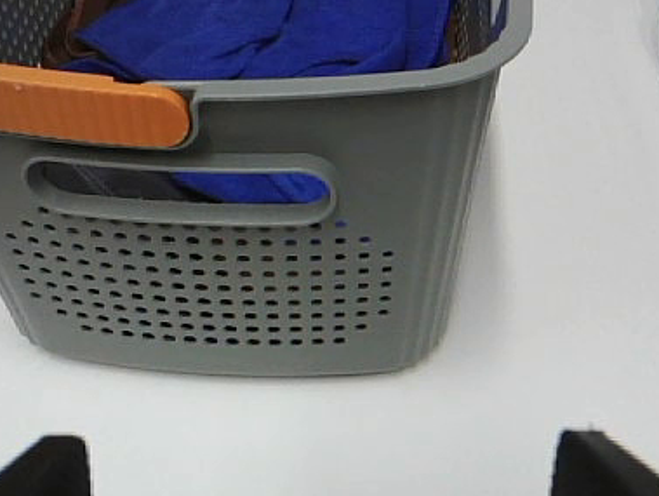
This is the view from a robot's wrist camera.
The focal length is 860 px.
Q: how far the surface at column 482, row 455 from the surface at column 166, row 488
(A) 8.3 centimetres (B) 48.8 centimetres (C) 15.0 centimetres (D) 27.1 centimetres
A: (C) 15.0 centimetres
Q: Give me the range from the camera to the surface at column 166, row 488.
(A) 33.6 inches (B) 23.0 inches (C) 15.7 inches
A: (C) 15.7 inches
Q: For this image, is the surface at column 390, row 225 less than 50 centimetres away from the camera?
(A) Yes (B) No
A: (A) Yes
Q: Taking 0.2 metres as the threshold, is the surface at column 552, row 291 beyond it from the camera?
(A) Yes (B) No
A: (A) Yes
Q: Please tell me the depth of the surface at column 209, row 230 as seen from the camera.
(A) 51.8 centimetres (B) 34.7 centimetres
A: (B) 34.7 centimetres
